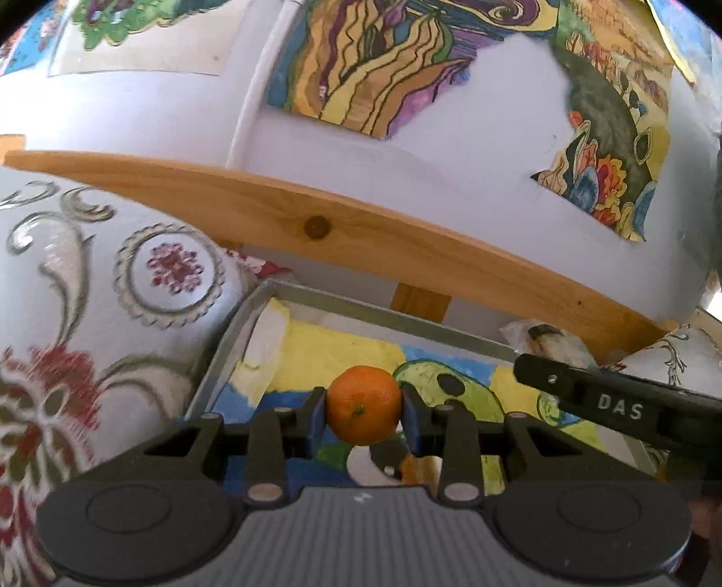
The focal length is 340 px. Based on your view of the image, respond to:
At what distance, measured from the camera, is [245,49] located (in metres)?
0.235

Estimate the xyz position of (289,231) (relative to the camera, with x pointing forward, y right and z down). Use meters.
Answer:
(0.255, -0.059, -0.065)

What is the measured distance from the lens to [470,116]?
0.961 ft

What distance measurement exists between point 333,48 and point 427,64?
9.4 centimetres

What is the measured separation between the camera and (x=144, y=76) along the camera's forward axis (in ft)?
0.737

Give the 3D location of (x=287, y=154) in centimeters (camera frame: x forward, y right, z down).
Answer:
(29.1, -7.4, -15.3)

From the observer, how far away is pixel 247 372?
19.4 cm

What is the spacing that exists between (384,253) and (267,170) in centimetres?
14.2

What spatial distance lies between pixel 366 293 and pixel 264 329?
0.097 m

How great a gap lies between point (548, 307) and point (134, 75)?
0.510 meters

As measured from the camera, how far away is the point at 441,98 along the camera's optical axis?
0.282 m

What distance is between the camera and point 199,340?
6.57 inches

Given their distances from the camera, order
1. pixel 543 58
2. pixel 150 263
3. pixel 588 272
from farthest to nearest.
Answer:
pixel 588 272, pixel 543 58, pixel 150 263

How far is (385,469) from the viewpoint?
185 millimetres

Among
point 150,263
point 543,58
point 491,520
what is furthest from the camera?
point 543,58

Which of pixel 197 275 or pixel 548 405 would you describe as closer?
pixel 197 275

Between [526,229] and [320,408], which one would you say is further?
[526,229]

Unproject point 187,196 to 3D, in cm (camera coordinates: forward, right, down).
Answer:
(22.7, -13.9, -9.3)

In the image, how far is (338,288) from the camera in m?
0.281

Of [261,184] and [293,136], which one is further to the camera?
[293,136]

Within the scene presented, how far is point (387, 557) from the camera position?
4.1cm

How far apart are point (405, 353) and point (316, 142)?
21.3 centimetres

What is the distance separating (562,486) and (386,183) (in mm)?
310
